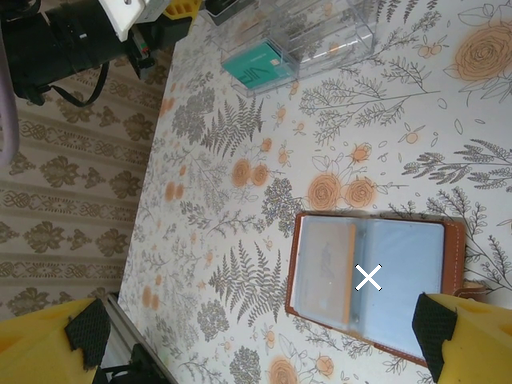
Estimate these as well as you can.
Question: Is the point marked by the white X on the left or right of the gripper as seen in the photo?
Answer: right

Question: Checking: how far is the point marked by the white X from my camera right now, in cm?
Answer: 25.7 cm

